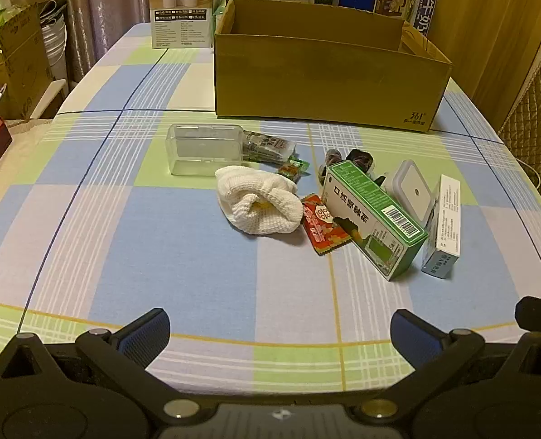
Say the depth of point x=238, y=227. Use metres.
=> About 0.331 metres.
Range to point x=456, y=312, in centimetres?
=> It's 29.0 centimetres away.
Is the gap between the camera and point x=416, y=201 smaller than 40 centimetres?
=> Yes.
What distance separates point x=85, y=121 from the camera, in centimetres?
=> Looks like 45.4 centimetres.
